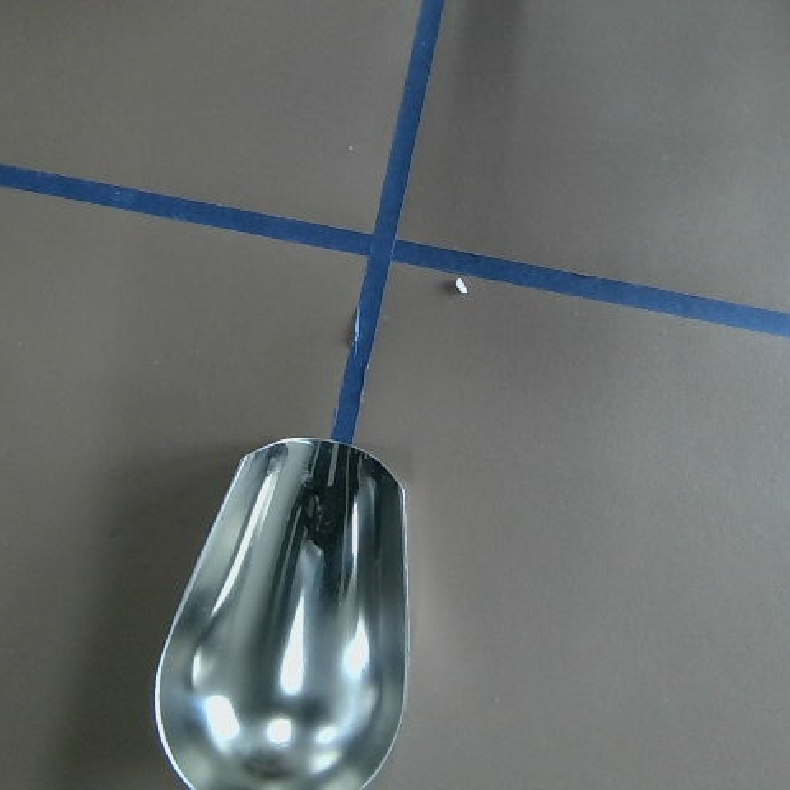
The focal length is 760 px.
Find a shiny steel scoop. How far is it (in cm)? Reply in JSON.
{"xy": [285, 650], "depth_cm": 31.1}
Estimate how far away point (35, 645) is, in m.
0.341
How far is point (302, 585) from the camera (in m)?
0.315
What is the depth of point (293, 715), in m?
0.309
